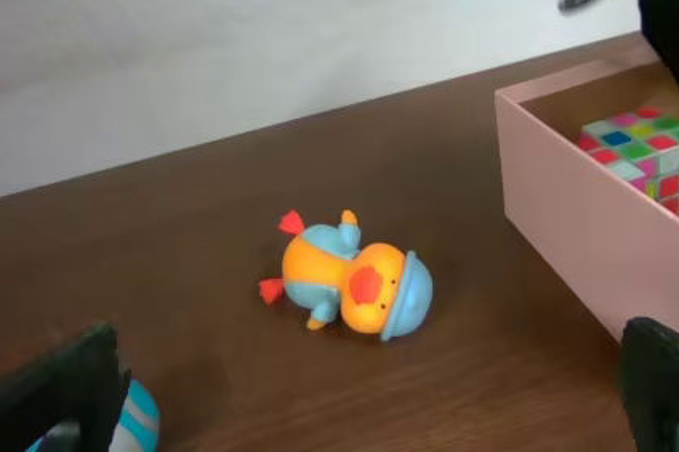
Which side of the duck toy is the midpoint between the duck toy and the cube seen at <650, 148>, left or right?

right

When the duck toy and the cube seen at <650, 148> are slid together sideways, which edge of the cube seen at <650, 148> makes contact, right or left?

left

In image coordinates where y increases downward, which object has the bigger y value: the duck toy or the cube seen at <650, 148>?

the duck toy

